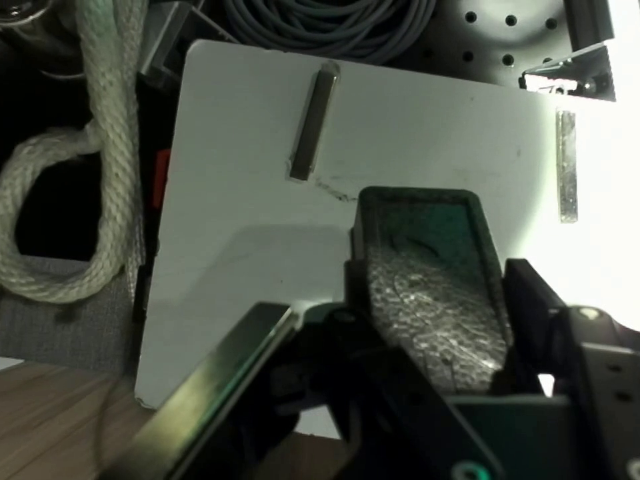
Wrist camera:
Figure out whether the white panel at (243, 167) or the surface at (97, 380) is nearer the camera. the white panel at (243, 167)
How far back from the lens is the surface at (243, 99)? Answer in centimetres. 27.1 centimetres
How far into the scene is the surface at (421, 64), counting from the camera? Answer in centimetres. 30.5 centimetres
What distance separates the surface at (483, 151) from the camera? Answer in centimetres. 25.8 centimetres
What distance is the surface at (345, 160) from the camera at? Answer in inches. 10.4 inches
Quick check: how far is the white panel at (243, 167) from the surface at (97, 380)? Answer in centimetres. 109.7 centimetres
